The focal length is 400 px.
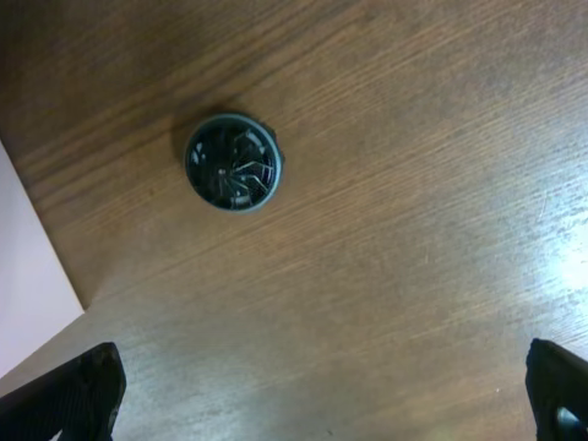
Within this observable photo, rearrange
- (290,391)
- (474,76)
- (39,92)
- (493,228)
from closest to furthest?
(474,76) → (493,228) → (39,92) → (290,391)

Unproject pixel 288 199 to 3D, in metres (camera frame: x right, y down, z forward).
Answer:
(-0.003, -0.013, 0.237)

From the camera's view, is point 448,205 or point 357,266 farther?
point 357,266

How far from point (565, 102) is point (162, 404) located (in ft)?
1.08

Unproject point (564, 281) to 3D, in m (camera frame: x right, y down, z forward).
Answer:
(0.159, 0.036, 0.225)

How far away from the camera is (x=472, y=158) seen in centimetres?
21.3

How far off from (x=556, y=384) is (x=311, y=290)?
0.18m

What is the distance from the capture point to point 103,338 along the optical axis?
29.3 centimetres

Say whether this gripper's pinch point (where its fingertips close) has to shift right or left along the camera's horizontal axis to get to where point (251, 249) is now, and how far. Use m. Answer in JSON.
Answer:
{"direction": "left", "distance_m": 0.031}

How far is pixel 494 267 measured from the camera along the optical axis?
0.23 meters

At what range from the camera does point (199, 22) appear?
0.21 m

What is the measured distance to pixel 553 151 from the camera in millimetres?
205

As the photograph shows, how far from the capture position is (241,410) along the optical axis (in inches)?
11.57

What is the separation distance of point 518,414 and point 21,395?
0.29m

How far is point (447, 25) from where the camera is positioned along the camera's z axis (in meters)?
0.20

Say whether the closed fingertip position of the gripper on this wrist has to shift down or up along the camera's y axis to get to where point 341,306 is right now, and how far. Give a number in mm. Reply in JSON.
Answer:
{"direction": "down", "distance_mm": 21}

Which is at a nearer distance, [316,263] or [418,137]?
[418,137]

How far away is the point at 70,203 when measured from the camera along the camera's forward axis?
0.862ft

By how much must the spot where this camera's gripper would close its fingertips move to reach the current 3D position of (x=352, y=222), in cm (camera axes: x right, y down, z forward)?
(3.0, -3.3, 14.1)

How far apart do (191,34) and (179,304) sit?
0.553 feet

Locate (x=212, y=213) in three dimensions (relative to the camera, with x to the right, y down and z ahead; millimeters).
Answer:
(-50, -4, 248)

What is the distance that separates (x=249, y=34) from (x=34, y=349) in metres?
0.22

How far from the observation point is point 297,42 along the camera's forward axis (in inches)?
8.26

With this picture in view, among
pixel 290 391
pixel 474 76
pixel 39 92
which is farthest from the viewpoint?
pixel 290 391

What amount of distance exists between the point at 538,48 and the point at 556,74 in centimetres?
1.6

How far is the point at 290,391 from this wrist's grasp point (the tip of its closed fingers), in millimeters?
206

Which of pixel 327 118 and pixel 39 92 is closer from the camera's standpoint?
pixel 327 118
